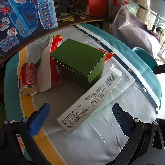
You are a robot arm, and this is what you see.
Of pixel (30, 86) and the green box at pixel (79, 61), which is a longer way from the camera?
pixel (30, 86)
how far away is pixel (80, 113) from the camera in this shot
(in cm) Number only.
11
Give me the range from the camera to pixel (72, 69). (in cm) Number only.
13
How far is pixel (90, 17) from where the picture was taken? (in cm) Number only.
45
Which one is closer up, pixel (127, 30) or pixel (117, 143)?
pixel (117, 143)
What is the depth value of pixel (88, 107)? (in cm) Number only.
12
